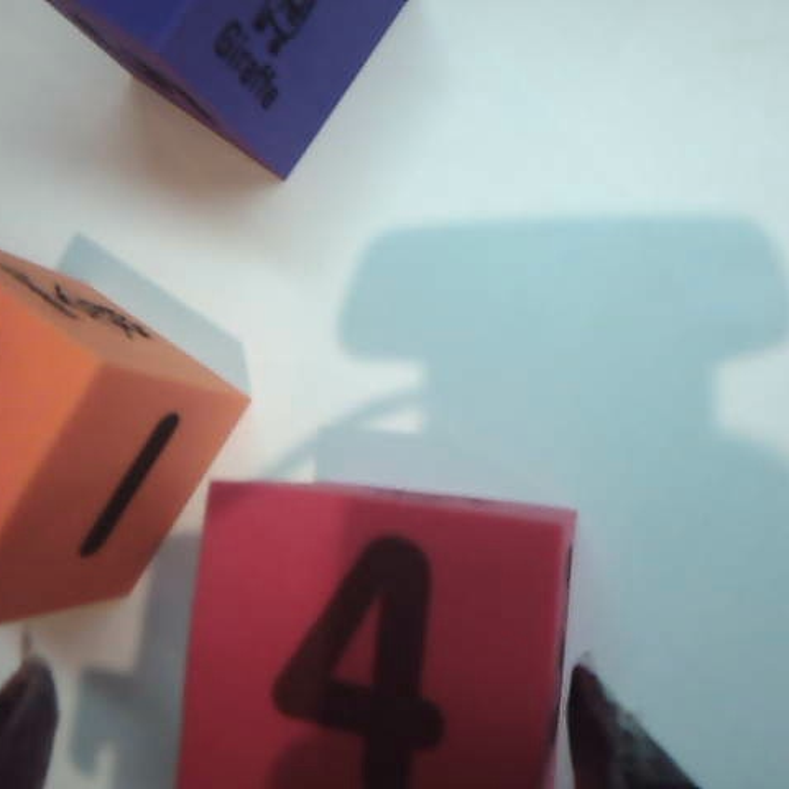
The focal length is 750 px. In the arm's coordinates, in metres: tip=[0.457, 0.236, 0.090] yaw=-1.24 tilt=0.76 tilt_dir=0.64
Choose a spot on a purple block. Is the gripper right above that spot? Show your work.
Purple block: at (262, 69)
Going straight down, the gripper lands at: (324, 674)
Gap right in the image ≈ -0.023 m
Gap up in the image ≈ 0.103 m
Image right, in the arm's axes = (cos(yaw), sin(yaw)) = (cos(-1.24), sin(-1.24)) = (0.325, -0.946)
Image up, in the arm's axes = (-sin(yaw), cos(yaw)) = (0.946, 0.325)
Move = gap right × image right + gap up × image up = -0.023 × (0.325, -0.946) + 0.103 × (0.946, 0.325) = (0.090, 0.055) m
Target = tip + move = (0.457, 0.236) + (0.090, 0.055) = (0.547, 0.291) m
Length of the move = √(0.090² + 0.055²) = 0.105 m
Lined up (within 0.02 m)? 0.105 ≥ 0.02, so no
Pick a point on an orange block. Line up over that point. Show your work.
Orange block: at (35, 436)
Going straight down, the gripper lands at: (324, 674)
Gap right in the image ≈ -0.047 m
Gap up in the image ≈ 0.032 m
Image right, in the arm's axes = (cos(yaw), sin(yaw)) = (cos(-1.24), sin(-1.24)) = (0.325, -0.946)
Image up, in the arm's axes = (-sin(yaw), cos(yaw)) = (0.946, 0.325)
Move = gap right × image right + gap up × image up = -0.047 × (0.325, -0.946) + 0.032 × (0.946, 0.325) = (0.015, 0.055) m
Target = tip + move = (0.457, 0.236) + (0.015, 0.055) = (0.472, 0.291) m
Length of the move = √(0.015² + 0.055²) = 0.057 m
Lined up to begin with (within 0.02 m)? 0.057 ≥ 0.02, so no
